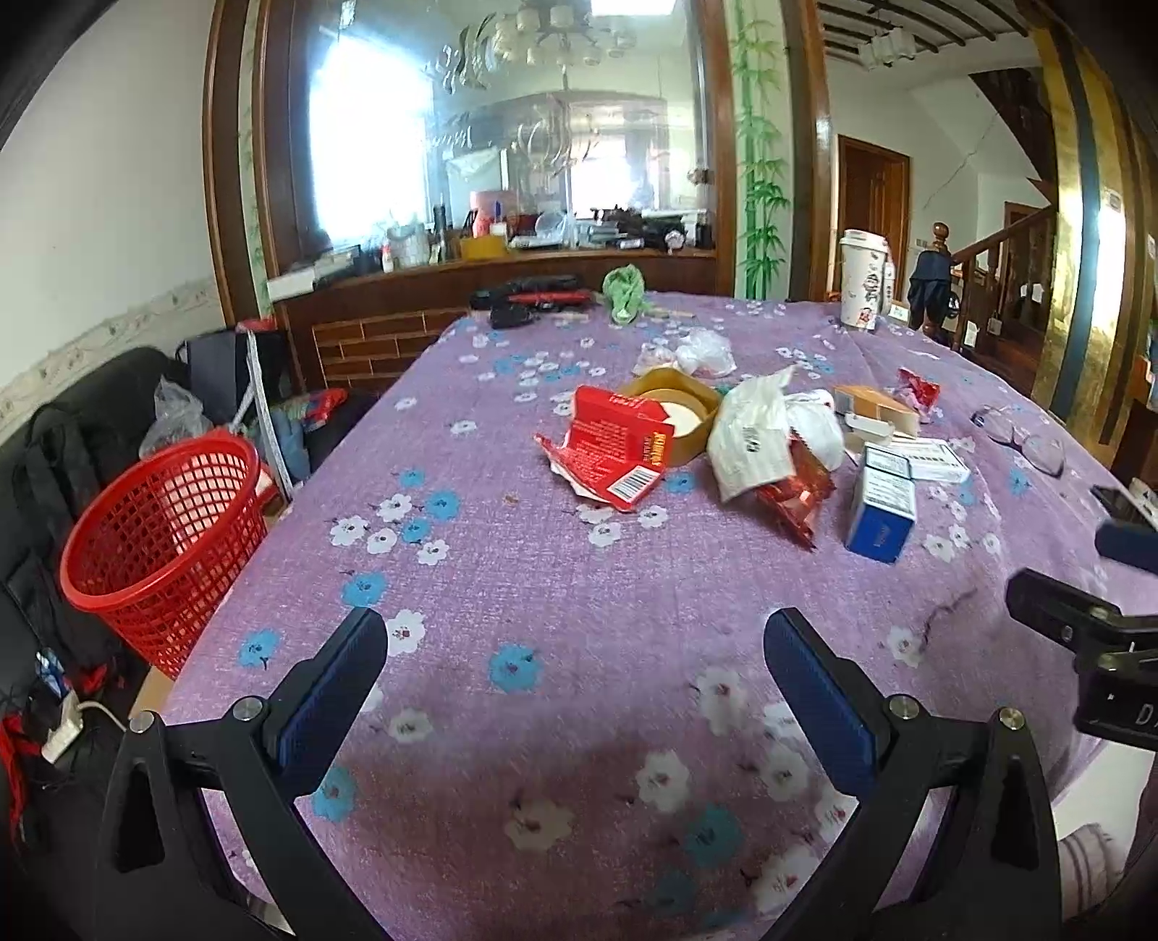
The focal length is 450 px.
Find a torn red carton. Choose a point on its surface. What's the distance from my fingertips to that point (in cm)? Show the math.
Where the fingertips would meet: pixel (576, 598), depth ~ 13.1 cm
Torn red carton: pixel (616, 449), depth ~ 27.8 cm
Ahead = object depth - fingertip depth = 27.8 - 13.1 = 14.7 cm
Right of the fingertips ~ 2.5 cm
Down from the fingertips ~ -5.5 cm
Straight-line distance = sqrt(ahead**2 + right**2 + down**2) = sqrt(14.7**2 + 2.5**2 + (-5.5)**2) = 15.9 cm
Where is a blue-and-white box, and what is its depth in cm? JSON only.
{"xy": [880, 504], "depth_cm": 19.9}
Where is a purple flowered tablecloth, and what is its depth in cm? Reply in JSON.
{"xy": [507, 580], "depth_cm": 21.8}
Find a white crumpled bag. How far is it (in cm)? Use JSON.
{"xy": [753, 442], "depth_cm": 22.4}
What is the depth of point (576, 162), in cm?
92.7
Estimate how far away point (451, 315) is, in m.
0.967
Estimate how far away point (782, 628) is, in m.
0.096
